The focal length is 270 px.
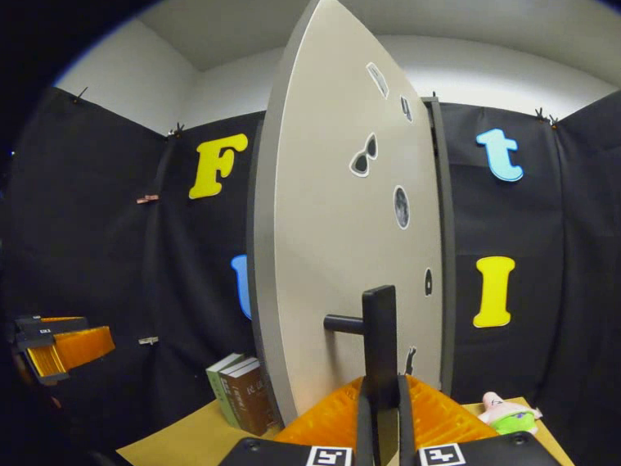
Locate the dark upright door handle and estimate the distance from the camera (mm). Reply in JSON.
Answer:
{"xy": [379, 332], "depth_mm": 116}

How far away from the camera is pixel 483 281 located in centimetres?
78.9

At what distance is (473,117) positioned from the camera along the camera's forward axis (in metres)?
0.867

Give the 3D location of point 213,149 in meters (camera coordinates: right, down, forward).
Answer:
(-0.422, -0.390, 0.997)

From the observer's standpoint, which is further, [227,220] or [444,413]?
[227,220]

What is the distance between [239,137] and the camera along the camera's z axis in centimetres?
97.5

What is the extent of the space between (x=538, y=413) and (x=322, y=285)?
0.850m

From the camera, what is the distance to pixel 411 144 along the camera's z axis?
31.2 centimetres

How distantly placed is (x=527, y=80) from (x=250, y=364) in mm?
1859

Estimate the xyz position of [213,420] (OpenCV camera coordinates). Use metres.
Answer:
(-0.335, 0.580, 0.542)

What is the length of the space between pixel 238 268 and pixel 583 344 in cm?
136.4

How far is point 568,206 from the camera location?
0.695 metres

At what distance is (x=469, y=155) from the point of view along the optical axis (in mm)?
839

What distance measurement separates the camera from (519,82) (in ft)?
2.750

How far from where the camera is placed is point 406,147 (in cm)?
29.6

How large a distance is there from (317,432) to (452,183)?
3.179ft

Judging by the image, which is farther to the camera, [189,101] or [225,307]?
[189,101]

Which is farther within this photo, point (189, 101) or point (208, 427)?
point (189, 101)
